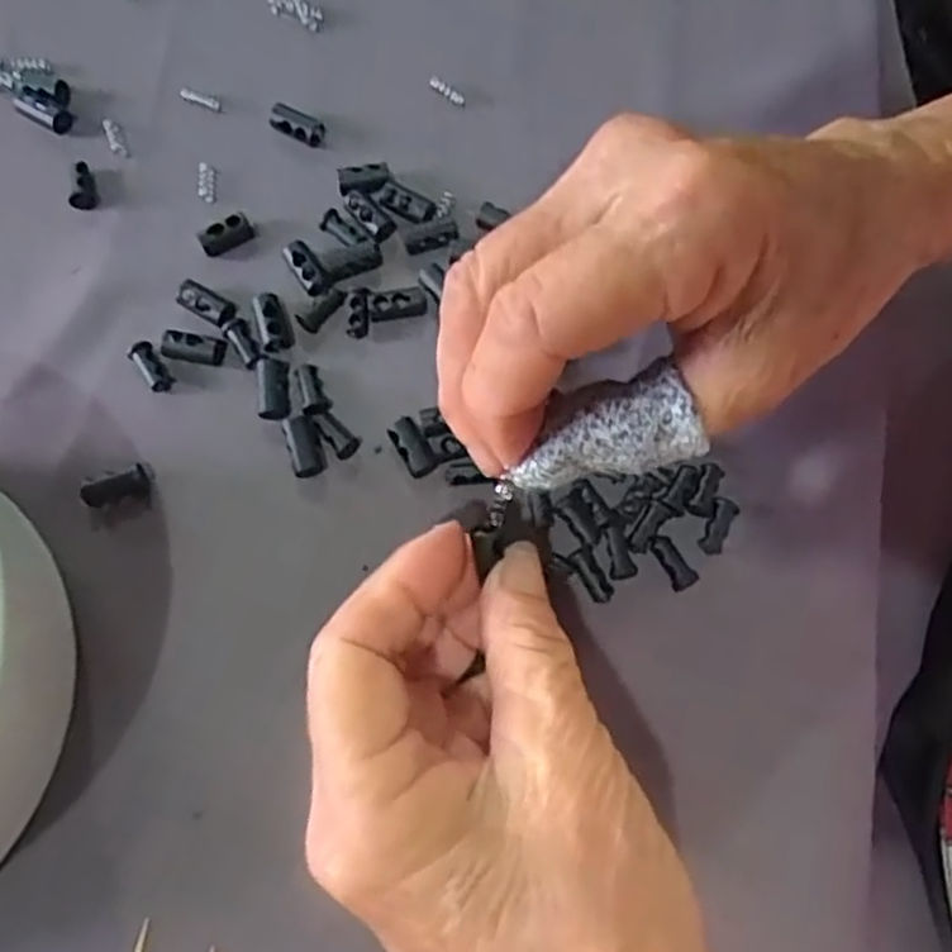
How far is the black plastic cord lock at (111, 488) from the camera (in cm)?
25.4
